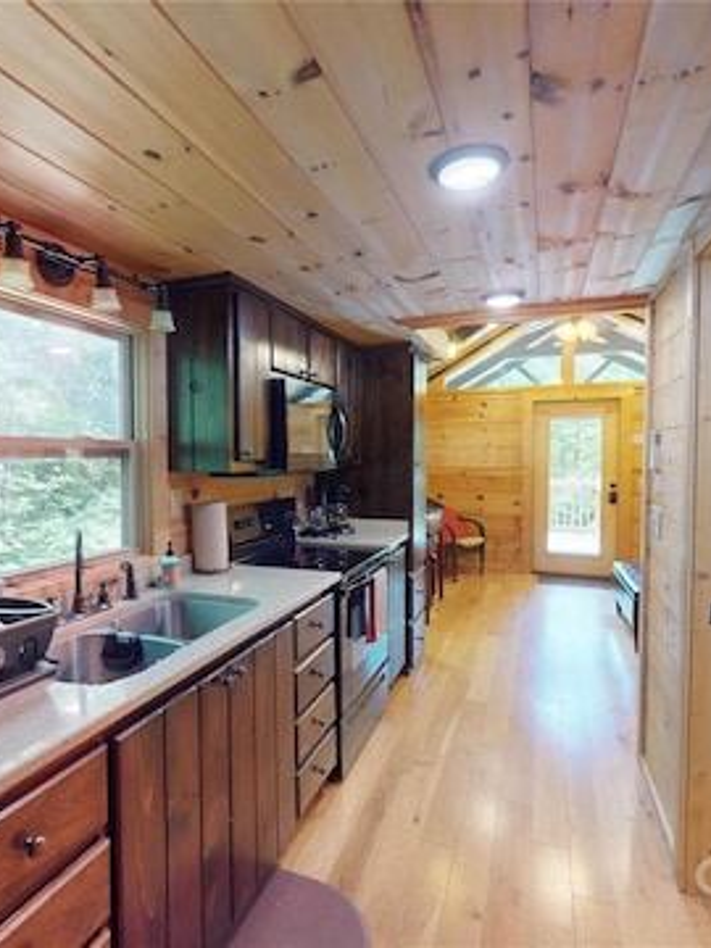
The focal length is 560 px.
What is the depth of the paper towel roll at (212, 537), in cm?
257.2
